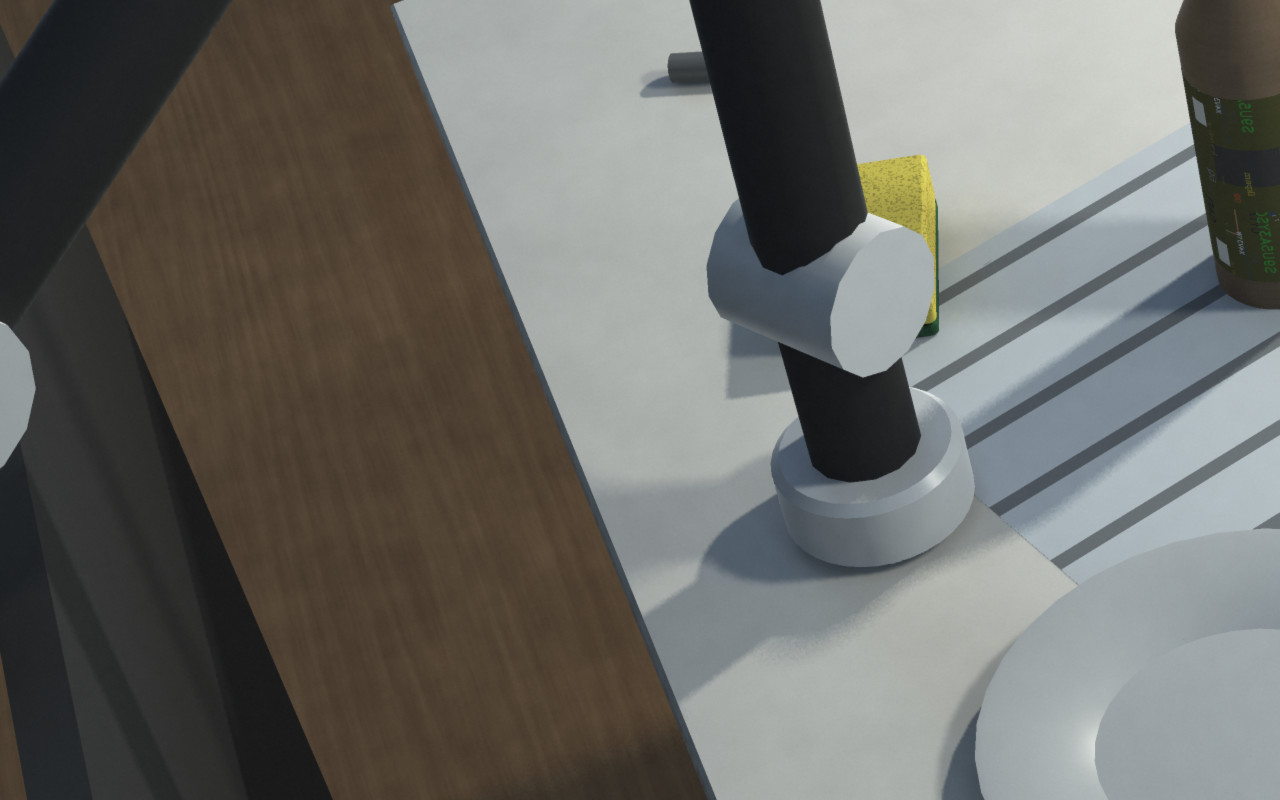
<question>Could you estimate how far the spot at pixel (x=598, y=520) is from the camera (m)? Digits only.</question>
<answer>1.49</answer>
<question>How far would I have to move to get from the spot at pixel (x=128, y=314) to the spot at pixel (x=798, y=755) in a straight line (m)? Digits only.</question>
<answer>1.61</answer>
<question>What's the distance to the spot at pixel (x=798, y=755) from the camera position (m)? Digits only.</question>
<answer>1.36</answer>
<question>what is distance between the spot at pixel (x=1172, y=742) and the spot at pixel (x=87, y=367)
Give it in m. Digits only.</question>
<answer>0.54</answer>
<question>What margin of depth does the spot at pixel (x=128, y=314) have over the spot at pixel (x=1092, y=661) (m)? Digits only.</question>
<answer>1.54</answer>
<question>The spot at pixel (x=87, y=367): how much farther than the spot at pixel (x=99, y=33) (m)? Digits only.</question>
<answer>0.49</answer>
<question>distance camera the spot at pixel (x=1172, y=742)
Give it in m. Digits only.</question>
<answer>1.32</answer>
